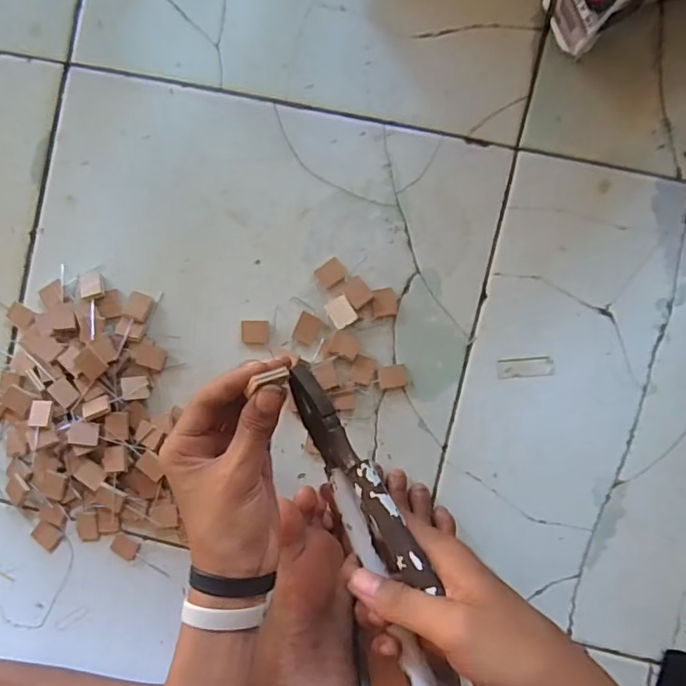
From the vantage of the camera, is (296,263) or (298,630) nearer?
(298,630)

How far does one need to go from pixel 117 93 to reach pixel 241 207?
150 mm

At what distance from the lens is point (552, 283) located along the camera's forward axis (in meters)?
0.501

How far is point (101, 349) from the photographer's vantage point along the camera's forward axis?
454mm

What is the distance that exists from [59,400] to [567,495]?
0.443 m

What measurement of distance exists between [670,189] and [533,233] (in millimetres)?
115

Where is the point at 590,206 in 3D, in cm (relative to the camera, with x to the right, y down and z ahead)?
(20.1, -10.7, 50.7)

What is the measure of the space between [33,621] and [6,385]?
0.725ft

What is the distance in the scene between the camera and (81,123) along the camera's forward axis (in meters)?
0.501

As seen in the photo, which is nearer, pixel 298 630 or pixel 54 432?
pixel 298 630

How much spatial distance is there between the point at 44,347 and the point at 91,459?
10.6 centimetres

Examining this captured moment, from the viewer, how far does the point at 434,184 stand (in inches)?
20.06

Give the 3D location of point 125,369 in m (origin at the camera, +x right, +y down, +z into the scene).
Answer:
(-0.192, 0.025, 0.464)

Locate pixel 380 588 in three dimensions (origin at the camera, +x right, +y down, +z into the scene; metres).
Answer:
(0.020, 0.137, 0.292)

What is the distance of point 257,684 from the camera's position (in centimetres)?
39.2

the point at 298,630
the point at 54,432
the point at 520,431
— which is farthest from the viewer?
the point at 520,431

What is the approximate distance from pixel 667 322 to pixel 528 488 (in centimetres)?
17.9

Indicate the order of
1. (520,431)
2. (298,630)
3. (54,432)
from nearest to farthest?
1. (298,630)
2. (54,432)
3. (520,431)

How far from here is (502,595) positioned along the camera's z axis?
0.287 meters

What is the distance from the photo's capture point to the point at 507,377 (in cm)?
49.0

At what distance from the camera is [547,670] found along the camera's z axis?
25.7 cm

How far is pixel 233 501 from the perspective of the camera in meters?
0.310

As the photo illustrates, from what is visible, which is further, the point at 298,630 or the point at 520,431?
the point at 520,431
